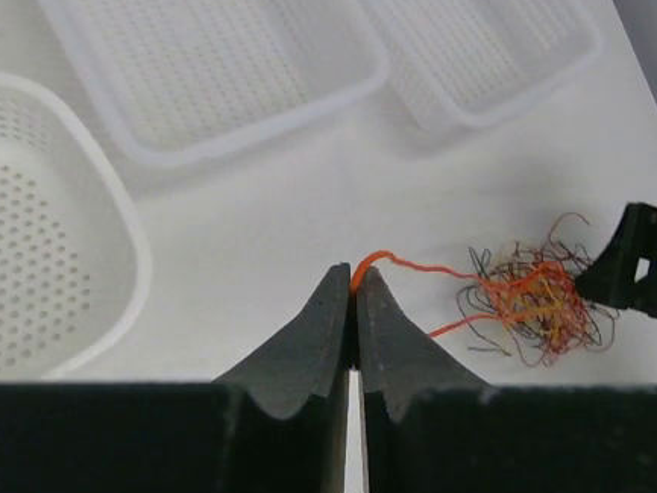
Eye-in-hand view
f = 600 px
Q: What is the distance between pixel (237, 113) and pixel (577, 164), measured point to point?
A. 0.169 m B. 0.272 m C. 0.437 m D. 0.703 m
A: C. 0.437 m
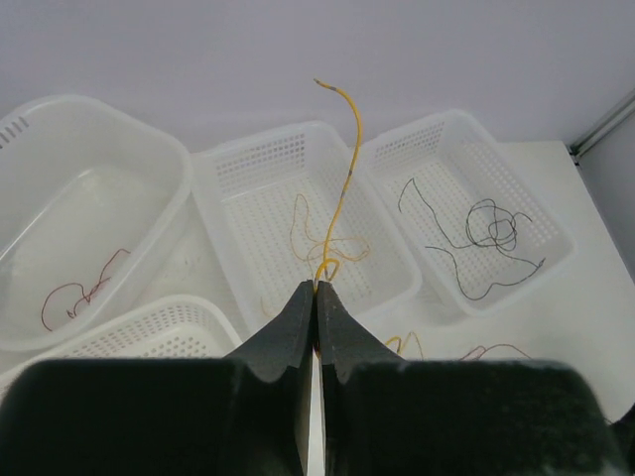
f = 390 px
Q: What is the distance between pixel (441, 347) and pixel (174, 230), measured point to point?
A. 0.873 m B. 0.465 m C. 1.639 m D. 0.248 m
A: B. 0.465 m
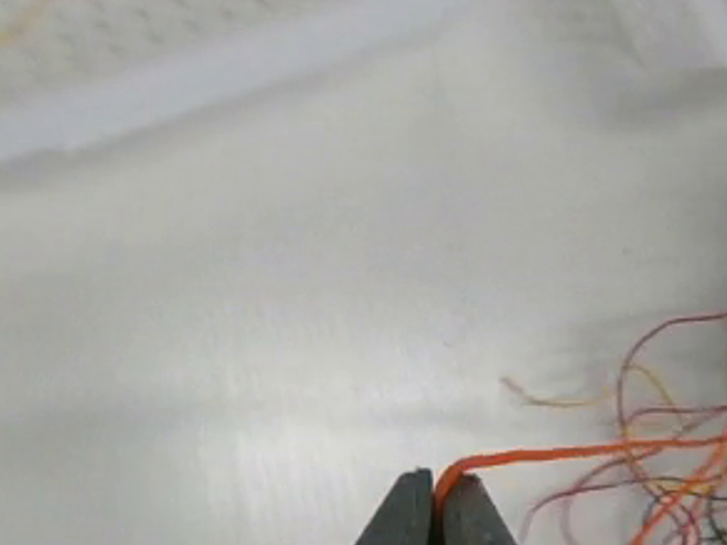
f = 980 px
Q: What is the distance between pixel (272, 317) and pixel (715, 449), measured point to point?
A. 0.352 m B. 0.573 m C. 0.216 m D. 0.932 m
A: C. 0.216 m
